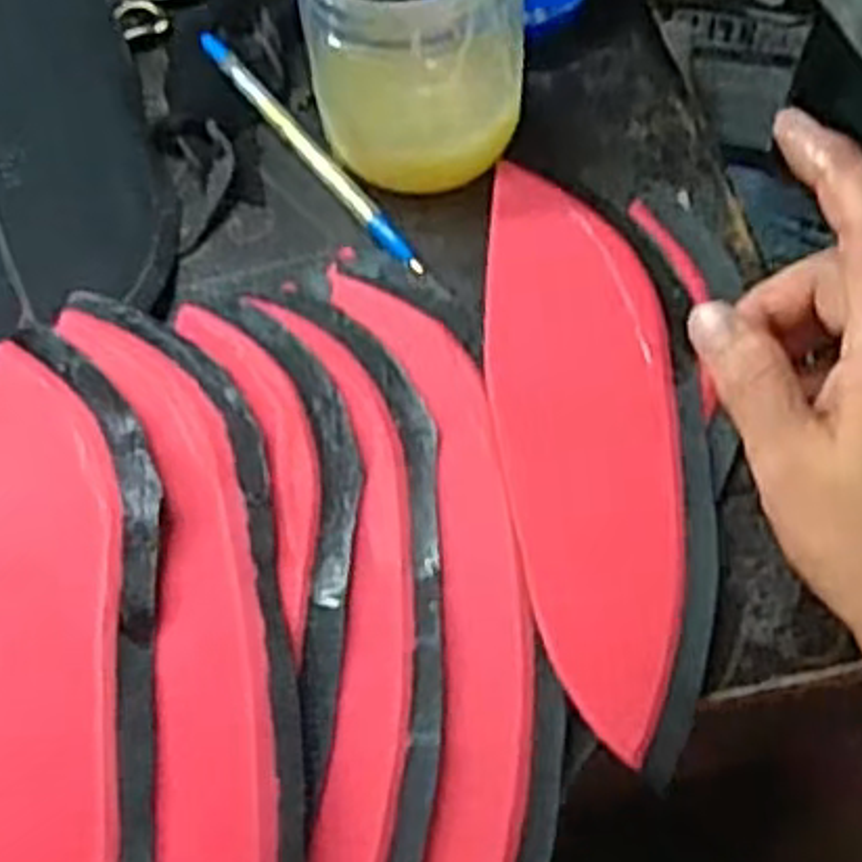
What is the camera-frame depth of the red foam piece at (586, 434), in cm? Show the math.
Opposite edges: (534, 170), (656, 776)
Actual size across the view ≈ 19.8 cm
Size in the image = √((656 - 534)² + (776 - 170)²) = 618 px
Focal length ≈ 1200 px
Distance = focal length × actual size / size in the image = 1200 × 19.8 / 618 = 38.4 cm
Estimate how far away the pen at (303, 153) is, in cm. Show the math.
Opposite edges: (201, 37), (423, 274)
Actual size across the view ≈ 12.3 cm
Size in the image = √((423 - 201)² + (274 - 37)²) = 325 px
Distance = focal length × actual size / size in the image = 1200 × 12.3 / 325 = 45.4 cm
